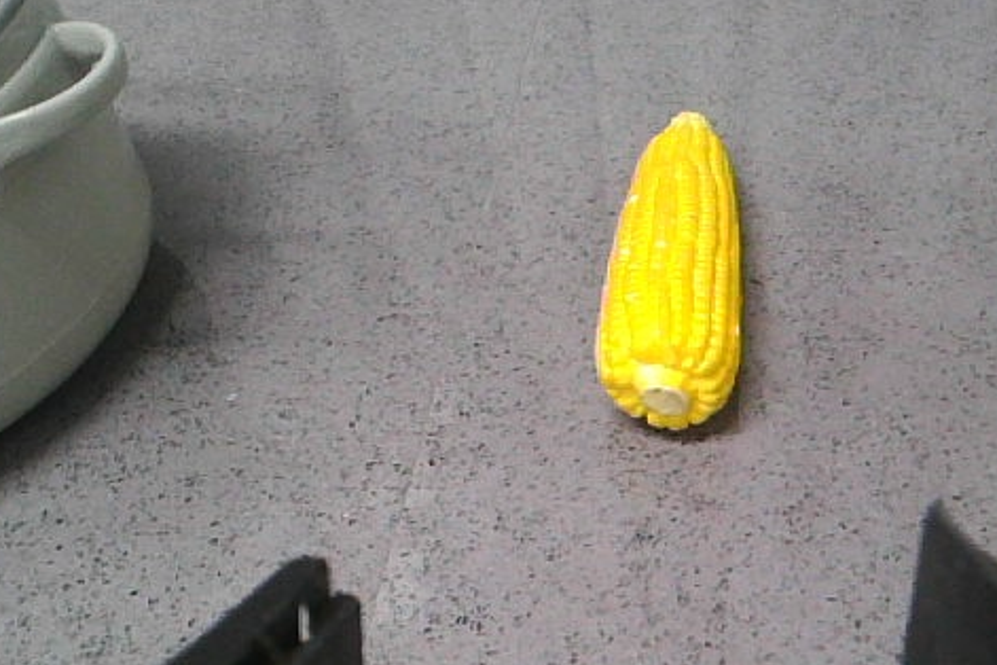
open gripper how much for the corn? No need to be exact. Answer: 5 cm
what is distance of the corn to the camera
No need to be exact. Answer: 37 cm
